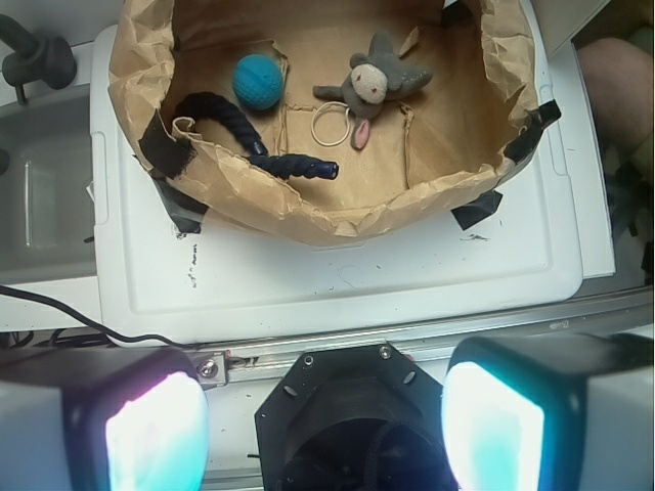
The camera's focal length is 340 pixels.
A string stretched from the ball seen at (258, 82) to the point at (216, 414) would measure 26.8 centimetres.
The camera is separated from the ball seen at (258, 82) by 25.0 centimetres.
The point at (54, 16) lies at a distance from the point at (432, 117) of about 34.5 centimetres.
